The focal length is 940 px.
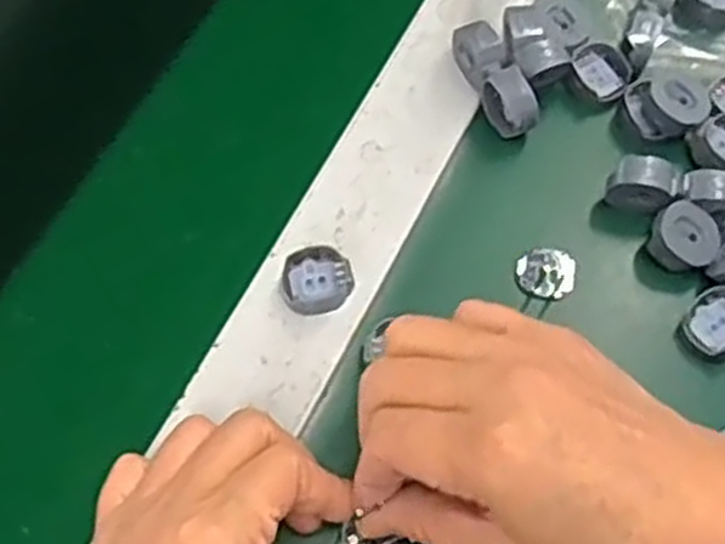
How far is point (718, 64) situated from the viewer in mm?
437

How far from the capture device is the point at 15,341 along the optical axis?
0.40 m

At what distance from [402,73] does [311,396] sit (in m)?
0.16

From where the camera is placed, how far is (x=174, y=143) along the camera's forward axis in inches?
17.28

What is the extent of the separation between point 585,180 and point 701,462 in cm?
16.4

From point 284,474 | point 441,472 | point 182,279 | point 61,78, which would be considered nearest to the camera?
point 441,472

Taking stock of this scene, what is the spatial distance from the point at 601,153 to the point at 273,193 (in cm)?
15.3

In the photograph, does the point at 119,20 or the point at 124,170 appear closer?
the point at 124,170

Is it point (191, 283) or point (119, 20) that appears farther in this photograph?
point (119, 20)

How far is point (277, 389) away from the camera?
0.37 meters

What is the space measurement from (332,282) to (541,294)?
87mm

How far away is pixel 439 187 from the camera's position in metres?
0.41

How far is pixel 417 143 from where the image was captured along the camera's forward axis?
42.2 centimetres

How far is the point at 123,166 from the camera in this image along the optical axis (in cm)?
43.3

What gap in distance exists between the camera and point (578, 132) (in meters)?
0.43

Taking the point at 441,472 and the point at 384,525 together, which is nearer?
the point at 441,472

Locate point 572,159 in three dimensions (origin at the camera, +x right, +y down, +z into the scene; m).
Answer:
(0.096, -0.051, 0.426)

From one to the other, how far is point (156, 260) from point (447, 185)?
13.5 cm

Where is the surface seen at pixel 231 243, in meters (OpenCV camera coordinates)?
(-0.061, -0.013, 0.437)

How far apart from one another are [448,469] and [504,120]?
0.634 ft

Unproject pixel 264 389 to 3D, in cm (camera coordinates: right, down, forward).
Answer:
(-3.9, 4.6, 37.1)

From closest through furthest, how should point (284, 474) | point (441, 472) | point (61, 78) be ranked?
point (441, 472)
point (284, 474)
point (61, 78)

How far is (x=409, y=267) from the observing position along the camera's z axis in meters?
0.39
